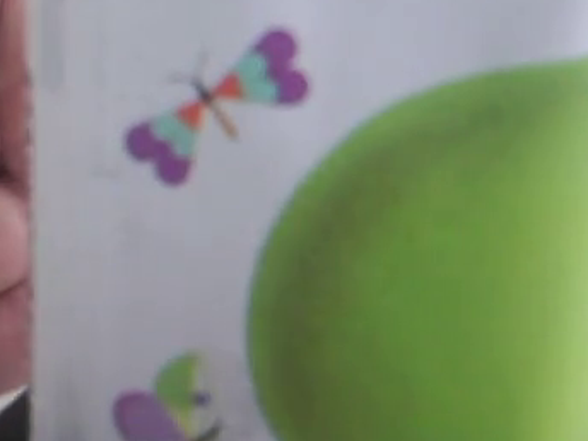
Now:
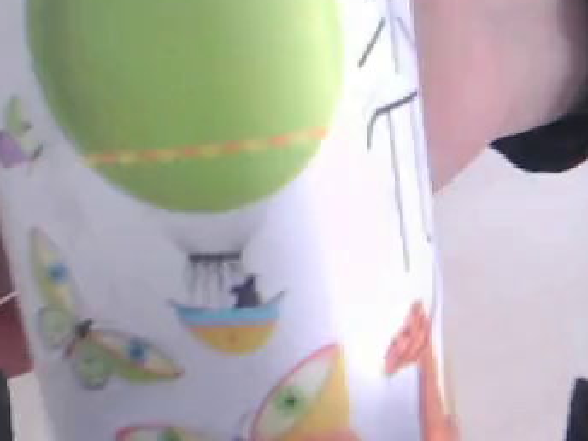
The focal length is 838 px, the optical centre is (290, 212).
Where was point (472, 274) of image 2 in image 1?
hidden
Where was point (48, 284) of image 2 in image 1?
moved
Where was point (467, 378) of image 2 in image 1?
hidden
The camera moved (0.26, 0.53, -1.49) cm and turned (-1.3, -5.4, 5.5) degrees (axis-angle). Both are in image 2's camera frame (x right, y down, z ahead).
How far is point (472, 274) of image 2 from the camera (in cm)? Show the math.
Match in image 1: hidden, so can't triangulate
Estimated depth ≈ 30.9 cm
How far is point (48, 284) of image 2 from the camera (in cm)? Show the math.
Match in image 1: it moved, so can't triangulate
Estimated depth ≈ 9.9 cm
